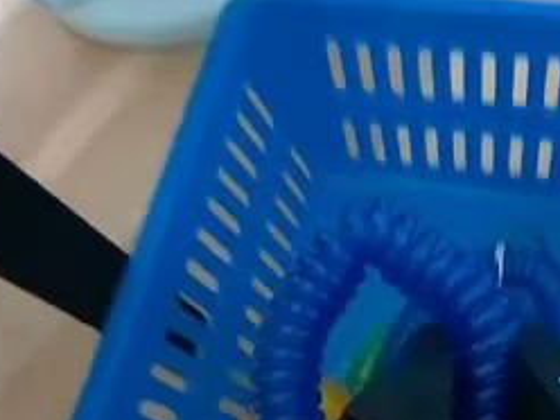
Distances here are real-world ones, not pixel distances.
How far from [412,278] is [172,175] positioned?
62 millimetres

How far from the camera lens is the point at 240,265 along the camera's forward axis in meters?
0.165

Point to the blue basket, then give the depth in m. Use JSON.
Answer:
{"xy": [445, 156], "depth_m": 0.182}

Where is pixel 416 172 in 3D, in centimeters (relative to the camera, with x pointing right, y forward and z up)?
(3.6, 18.9, 1.0)

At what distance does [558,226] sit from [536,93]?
3.9 cm

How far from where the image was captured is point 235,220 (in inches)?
6.40

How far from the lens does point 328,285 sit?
102mm

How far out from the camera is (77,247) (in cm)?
13.2

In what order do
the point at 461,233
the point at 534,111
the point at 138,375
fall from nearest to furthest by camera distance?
the point at 138,375 → the point at 534,111 → the point at 461,233

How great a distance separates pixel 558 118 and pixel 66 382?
5.47 inches

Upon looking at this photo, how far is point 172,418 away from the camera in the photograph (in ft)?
0.481

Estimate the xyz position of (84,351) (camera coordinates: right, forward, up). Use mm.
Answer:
(-49, 200, -37)

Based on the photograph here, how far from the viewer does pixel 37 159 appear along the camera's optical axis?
0.234m

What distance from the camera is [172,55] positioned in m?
0.240

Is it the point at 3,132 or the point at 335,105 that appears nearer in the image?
the point at 335,105

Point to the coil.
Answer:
(466, 371)

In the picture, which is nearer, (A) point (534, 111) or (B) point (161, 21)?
(A) point (534, 111)

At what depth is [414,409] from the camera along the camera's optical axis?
0.074 meters
